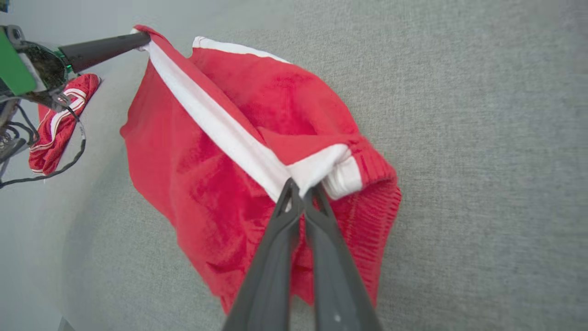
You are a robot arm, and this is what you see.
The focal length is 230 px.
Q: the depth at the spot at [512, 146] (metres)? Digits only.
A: 0.117
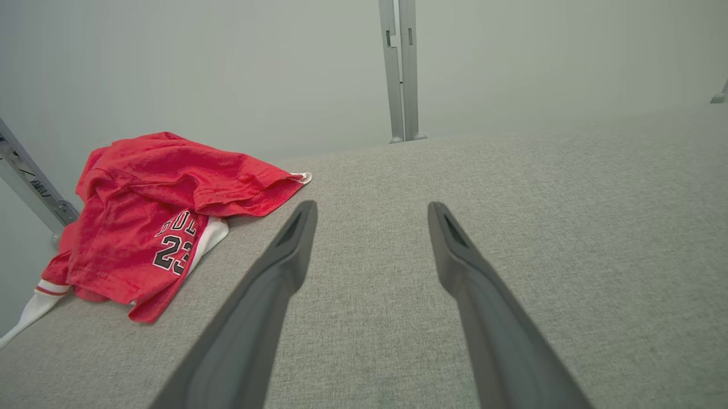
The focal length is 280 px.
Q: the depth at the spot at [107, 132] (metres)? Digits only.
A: 0.700
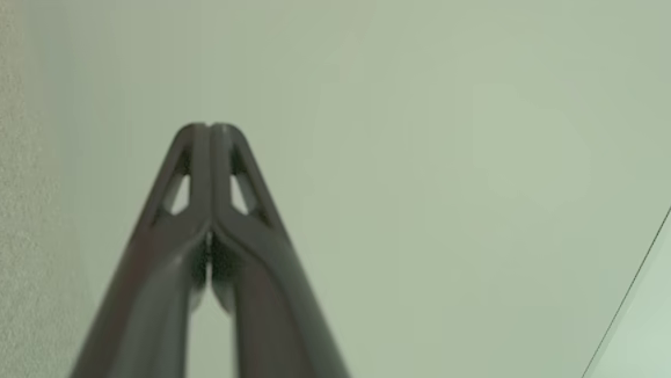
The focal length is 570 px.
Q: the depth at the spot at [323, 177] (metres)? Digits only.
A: 0.914
